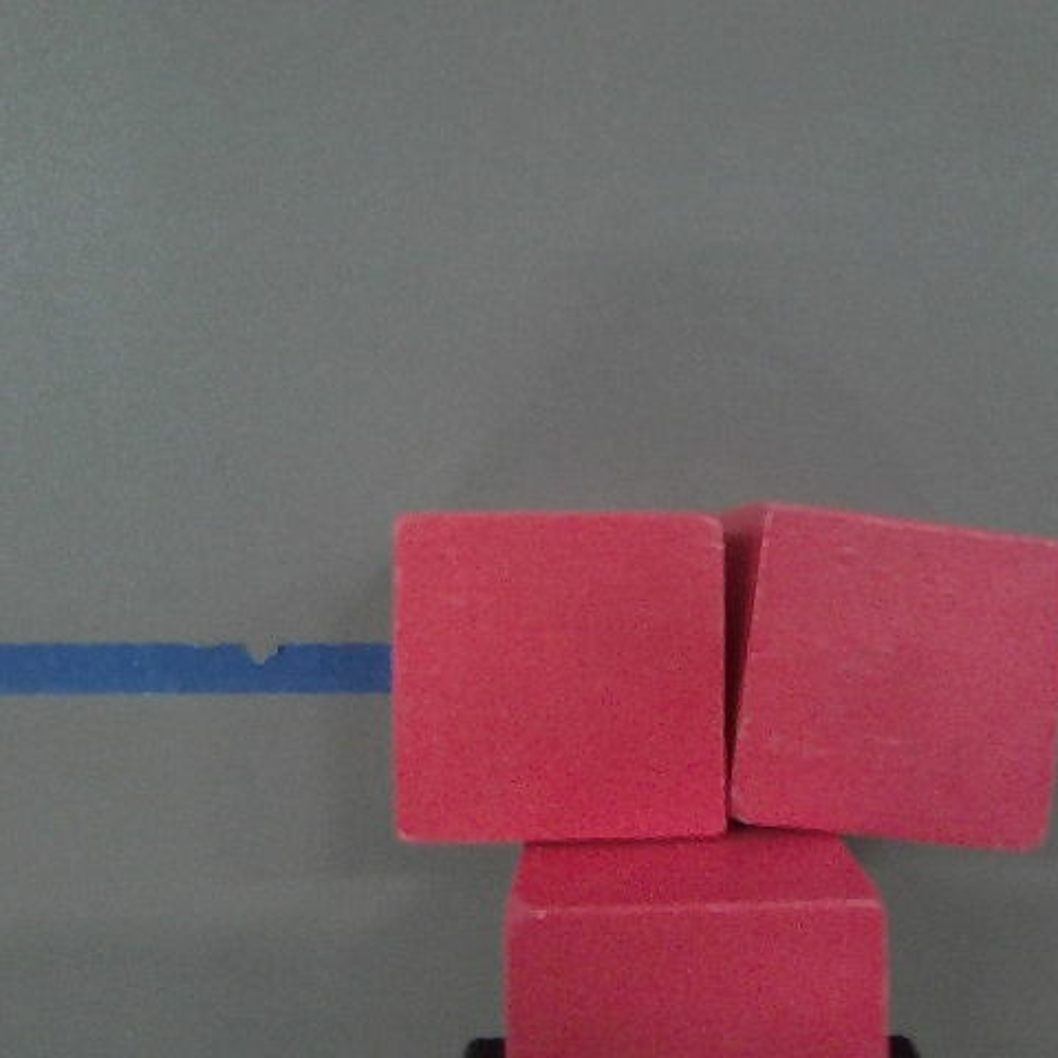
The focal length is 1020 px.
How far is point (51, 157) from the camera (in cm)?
20.0
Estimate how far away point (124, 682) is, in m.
0.20
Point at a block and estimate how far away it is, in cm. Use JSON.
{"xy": [898, 649], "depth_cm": 16.5}
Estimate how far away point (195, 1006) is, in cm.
20.3
